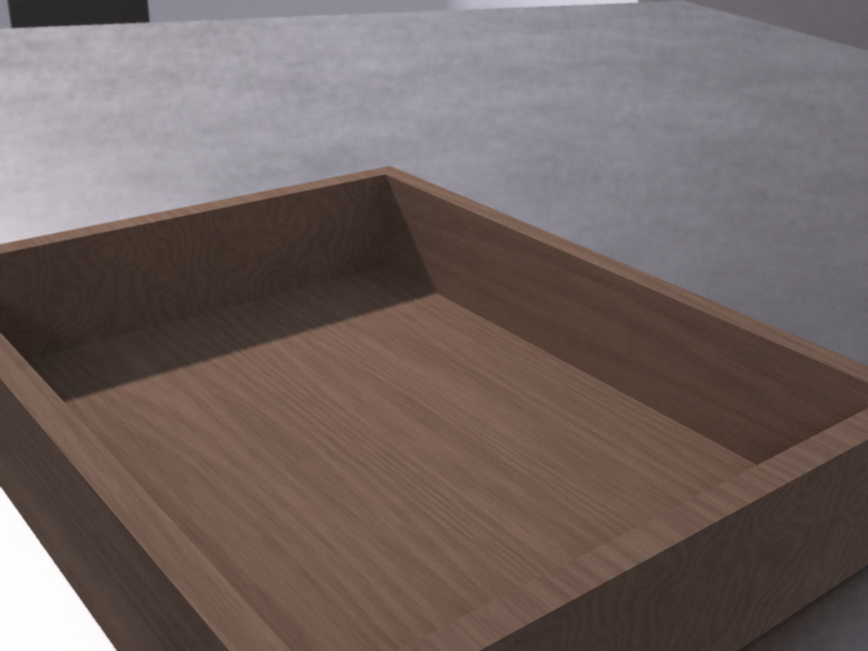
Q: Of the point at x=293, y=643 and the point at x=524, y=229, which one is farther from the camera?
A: point at x=524, y=229
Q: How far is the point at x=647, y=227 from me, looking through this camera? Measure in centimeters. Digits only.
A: 40.9
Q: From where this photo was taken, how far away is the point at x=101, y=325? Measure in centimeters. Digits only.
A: 30.2
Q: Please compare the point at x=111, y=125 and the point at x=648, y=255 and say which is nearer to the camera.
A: point at x=648, y=255
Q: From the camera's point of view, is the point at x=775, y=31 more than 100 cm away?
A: No
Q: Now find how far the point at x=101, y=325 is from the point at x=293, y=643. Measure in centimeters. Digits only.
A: 14.0
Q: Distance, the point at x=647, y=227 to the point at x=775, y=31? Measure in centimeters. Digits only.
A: 47.2
